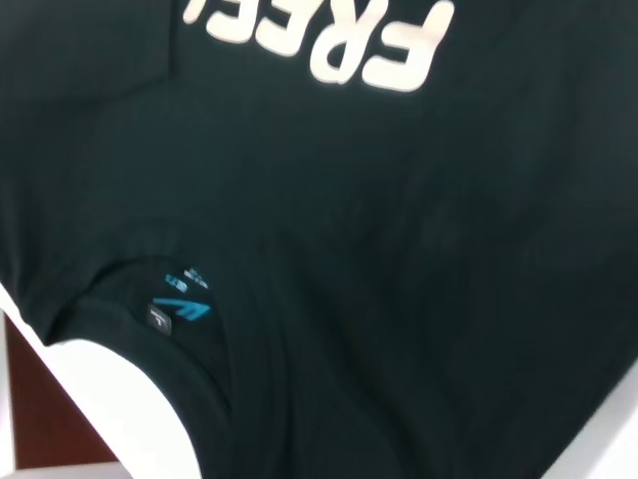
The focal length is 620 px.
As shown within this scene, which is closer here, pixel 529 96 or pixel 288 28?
pixel 529 96

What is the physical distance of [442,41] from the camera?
0.298m

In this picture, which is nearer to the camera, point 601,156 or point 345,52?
point 601,156

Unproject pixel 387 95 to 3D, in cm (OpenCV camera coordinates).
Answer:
(3.4, -7.1, 30.6)

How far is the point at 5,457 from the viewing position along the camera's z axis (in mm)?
796

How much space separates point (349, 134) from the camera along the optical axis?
0.310 metres

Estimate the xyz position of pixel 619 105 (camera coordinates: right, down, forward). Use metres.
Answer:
(0.123, -0.055, 0.255)

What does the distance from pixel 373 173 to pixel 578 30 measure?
0.355 feet

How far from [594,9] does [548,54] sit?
2.5cm

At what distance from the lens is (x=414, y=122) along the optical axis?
11.74 inches

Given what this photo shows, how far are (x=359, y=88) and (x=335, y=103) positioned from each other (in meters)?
0.014

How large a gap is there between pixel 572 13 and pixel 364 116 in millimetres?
103

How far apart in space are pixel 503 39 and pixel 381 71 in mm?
59

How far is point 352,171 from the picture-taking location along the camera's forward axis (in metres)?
0.305

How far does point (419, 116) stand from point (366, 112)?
0.028 meters

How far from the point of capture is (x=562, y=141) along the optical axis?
0.865 feet

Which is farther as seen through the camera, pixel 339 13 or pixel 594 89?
pixel 339 13

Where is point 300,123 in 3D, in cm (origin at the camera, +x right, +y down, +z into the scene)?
(-1.0, -6.1, 32.5)

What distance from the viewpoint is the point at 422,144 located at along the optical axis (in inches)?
11.57

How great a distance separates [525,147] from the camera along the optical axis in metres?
0.271

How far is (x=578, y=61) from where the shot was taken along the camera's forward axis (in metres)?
0.268
